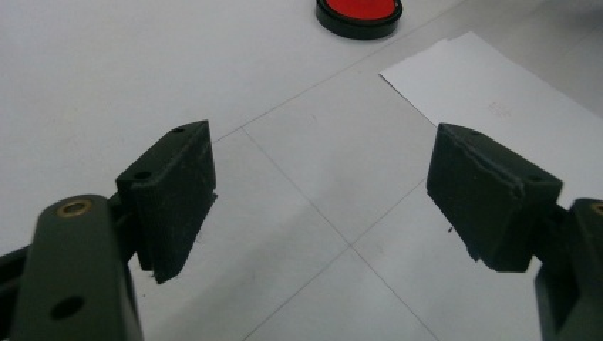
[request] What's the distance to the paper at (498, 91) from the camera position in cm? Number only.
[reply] 21.6
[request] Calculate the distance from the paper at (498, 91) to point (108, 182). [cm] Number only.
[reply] 25.2
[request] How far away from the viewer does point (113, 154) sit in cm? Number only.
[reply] 16.6
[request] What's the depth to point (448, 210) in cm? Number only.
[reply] 9.8
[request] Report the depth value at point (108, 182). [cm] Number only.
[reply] 15.7
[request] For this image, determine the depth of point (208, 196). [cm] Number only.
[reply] 10.3
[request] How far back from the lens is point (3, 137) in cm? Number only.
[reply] 16.6
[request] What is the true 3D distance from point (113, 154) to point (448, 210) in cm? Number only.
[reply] 16.5
